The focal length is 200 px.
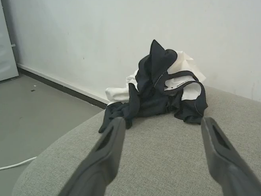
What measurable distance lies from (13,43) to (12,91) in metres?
0.357

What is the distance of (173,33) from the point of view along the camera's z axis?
0.719 m

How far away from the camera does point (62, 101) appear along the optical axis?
1280 mm

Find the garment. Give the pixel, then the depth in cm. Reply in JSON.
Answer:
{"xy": [159, 87], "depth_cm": 39.6}

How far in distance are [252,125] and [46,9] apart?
1.156 metres

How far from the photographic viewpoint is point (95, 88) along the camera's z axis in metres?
1.140

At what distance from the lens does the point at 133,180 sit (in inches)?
11.40

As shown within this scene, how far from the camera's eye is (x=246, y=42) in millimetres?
571

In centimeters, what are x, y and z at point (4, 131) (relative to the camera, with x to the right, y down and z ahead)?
(-58.1, 15.8, 102.9)

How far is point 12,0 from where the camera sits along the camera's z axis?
1.288m

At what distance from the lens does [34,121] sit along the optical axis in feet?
3.616

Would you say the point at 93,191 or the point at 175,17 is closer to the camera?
the point at 93,191

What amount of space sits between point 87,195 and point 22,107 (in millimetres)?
1291

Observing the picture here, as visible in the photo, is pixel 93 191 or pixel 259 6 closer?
pixel 93 191

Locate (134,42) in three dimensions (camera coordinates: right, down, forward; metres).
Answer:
(0.017, -0.236, 0.851)

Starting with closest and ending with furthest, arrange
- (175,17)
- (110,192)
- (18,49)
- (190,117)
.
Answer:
(110,192), (190,117), (175,17), (18,49)

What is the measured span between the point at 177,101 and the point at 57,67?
105.5 cm

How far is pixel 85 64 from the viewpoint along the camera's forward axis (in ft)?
3.628
